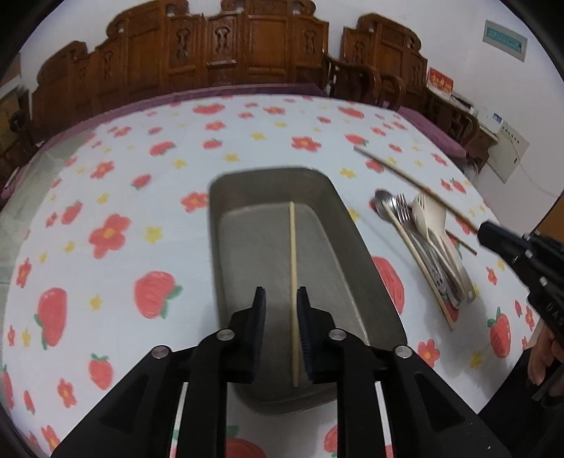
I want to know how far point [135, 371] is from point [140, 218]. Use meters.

Estimated: 0.230 meters.

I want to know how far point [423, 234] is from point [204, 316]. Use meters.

Estimated: 0.282 meters.

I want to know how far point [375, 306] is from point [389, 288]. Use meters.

Estimated: 0.059 meters.

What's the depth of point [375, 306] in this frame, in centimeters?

Maybe 16.3 centimeters.

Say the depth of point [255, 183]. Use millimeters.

227 millimeters or so.

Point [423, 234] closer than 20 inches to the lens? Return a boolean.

True

